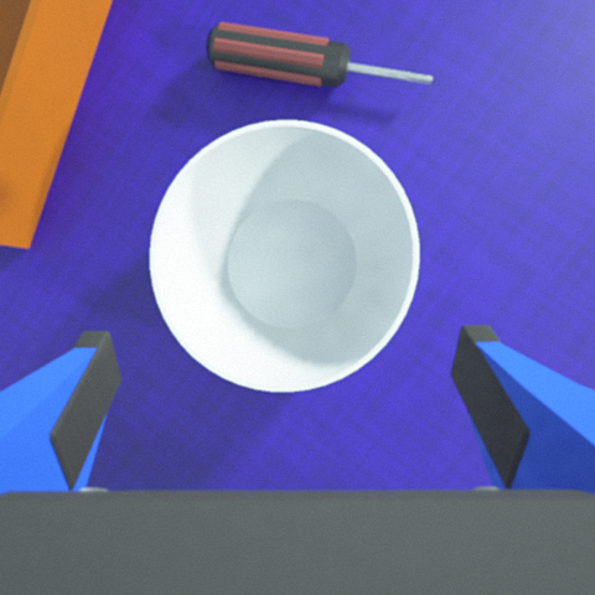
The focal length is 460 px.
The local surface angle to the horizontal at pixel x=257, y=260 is 0°.
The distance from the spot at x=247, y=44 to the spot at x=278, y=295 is 10.8 centimeters.
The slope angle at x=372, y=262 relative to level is 52°.
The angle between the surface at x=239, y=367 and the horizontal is 80°.
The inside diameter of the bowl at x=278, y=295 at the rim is 9.4 centimeters.
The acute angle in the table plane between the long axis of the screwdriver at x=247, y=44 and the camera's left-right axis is 14°.
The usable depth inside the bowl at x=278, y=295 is 4.2 centimeters.
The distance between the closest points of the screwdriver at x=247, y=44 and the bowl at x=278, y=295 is 3.4 centimeters.
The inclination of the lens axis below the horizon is 85°.
